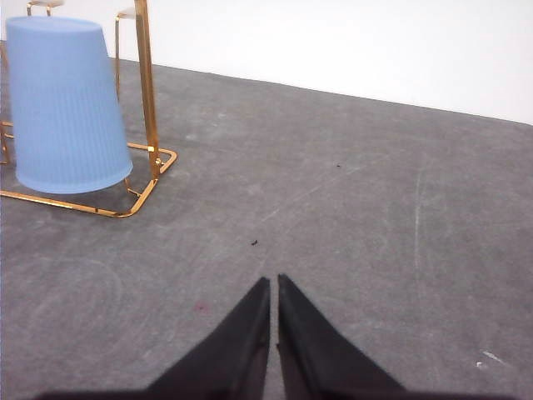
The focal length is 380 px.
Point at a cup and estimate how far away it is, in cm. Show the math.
Location: (67, 107)
Endpoints: (60, 17), (76, 193)
Apparent size = √((76 − 60)² + (193 − 17)²) = 177 px
Real size ≈ 11.7 cm
Distance from the camera = focal length × real size ÷ apparent size = 380 × 11.7 ÷ 177 = 25.1 cm
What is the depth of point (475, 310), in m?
0.28
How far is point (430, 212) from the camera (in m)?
0.39
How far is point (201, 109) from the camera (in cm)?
54.5
